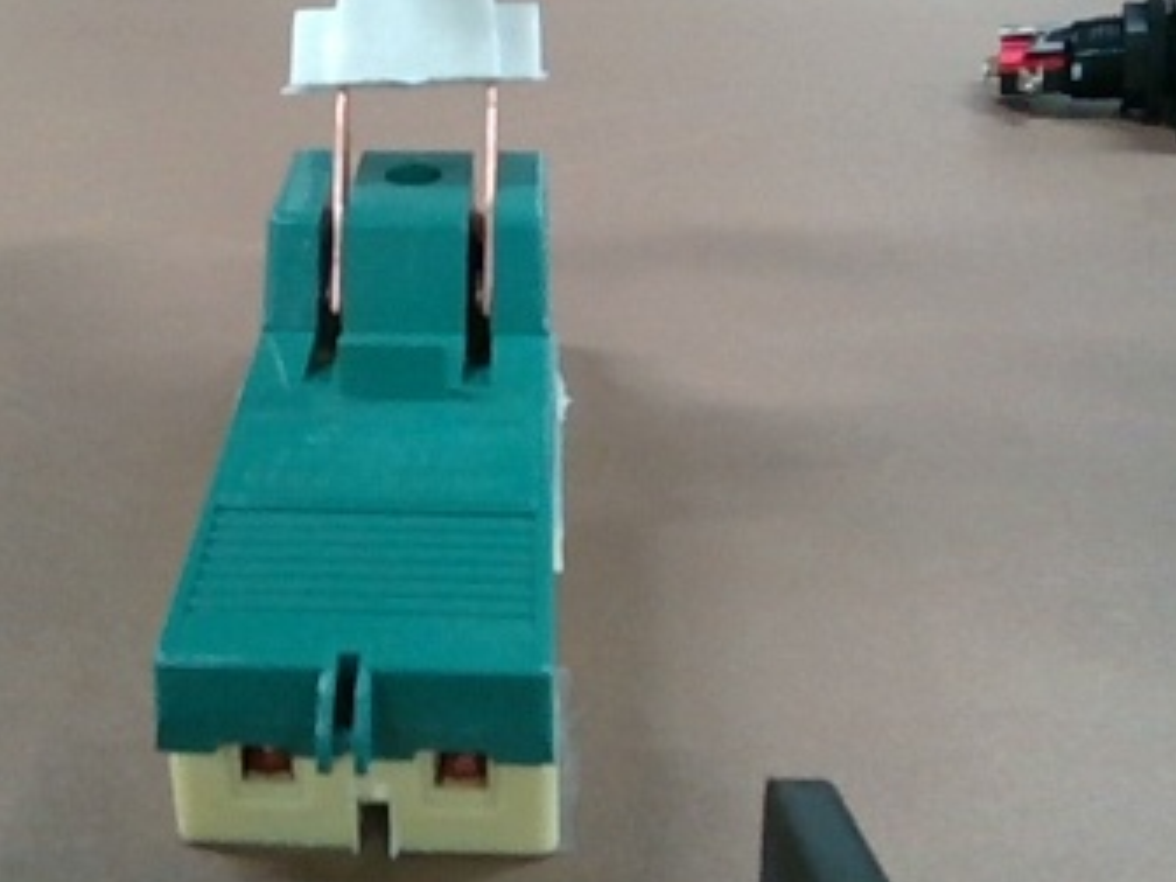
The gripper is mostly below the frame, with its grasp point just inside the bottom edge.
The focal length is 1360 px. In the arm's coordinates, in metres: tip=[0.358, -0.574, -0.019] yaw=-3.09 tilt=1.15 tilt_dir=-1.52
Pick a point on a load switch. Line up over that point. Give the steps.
Load switch: pixel (362, 544)
Going straight down, the gripper lands at: (366, 860)
Gap right in the picture ≈ 0.001 m
Gap up in the picture ≈ 0.014 m
Picture right, in the arm's axes = (cos(yaw), sin(yaw)) = (cos(-3.09), sin(-3.09)) = (-0.999, -0.052)
Picture up, in the arm's axes = (-sin(yaw), cos(yaw)) = (0.052, -0.999)
Move = gap right * picture right + gap up * picture up = 0.001 * (-0.999, -0.052) + 0.014 * (0.052, -0.999) = (0.000, -0.014) m
Goal = tip + move = (0.358, -0.574) + (0.000, -0.014) = (0.358, -0.588) m
Length of the move = sqrt(0.000^2 + (-0.014)^2) = 0.014 m
Already lined up (within 0.02 m)? 0.014 < 0.02, so yes
